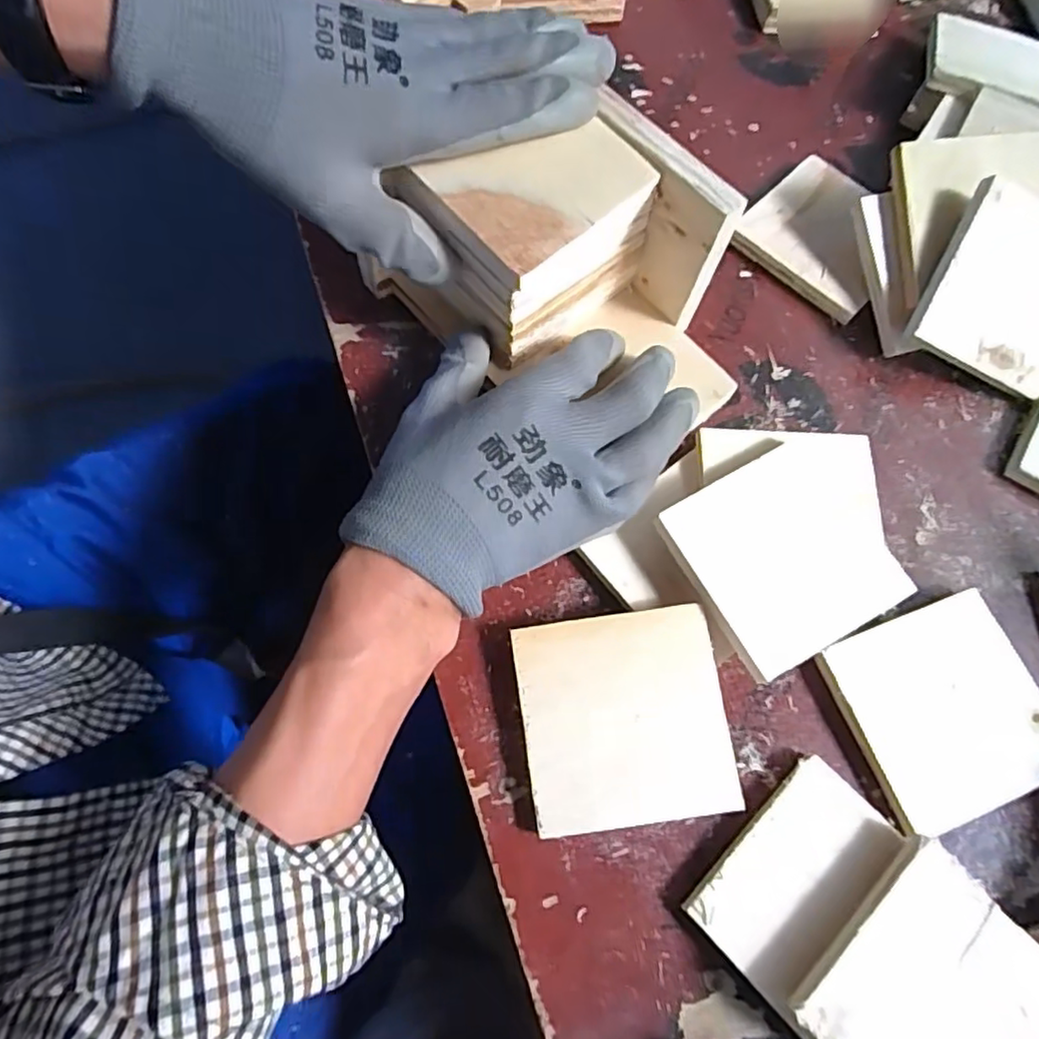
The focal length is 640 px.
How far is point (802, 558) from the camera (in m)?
0.301
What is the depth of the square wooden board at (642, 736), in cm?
28.8
